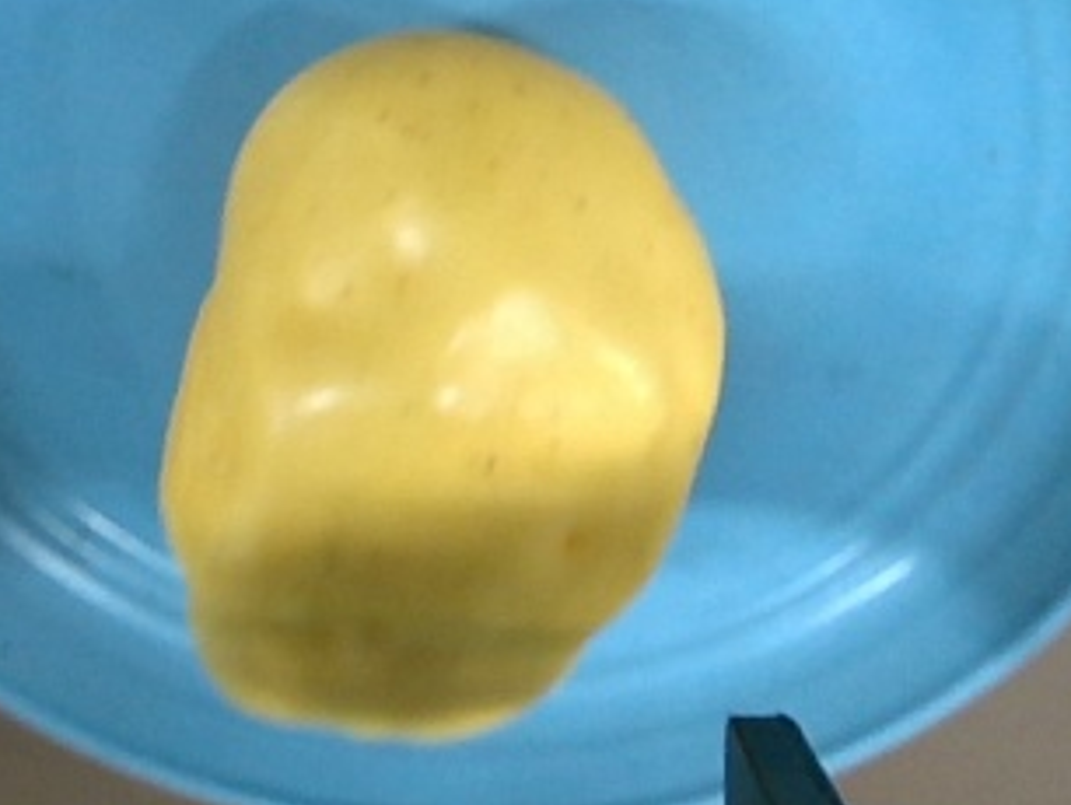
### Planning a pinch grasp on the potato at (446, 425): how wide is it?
2.5 in

